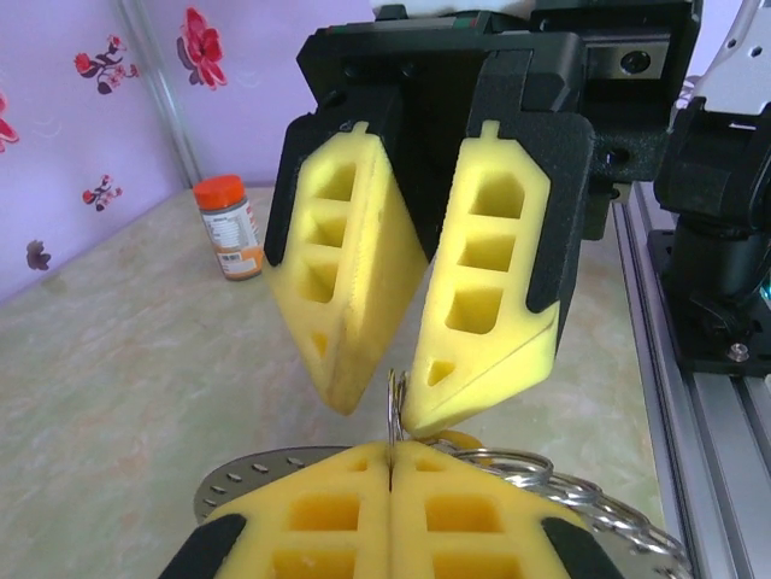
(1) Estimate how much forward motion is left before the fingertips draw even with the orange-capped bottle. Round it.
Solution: 40cm.
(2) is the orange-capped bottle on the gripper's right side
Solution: No.
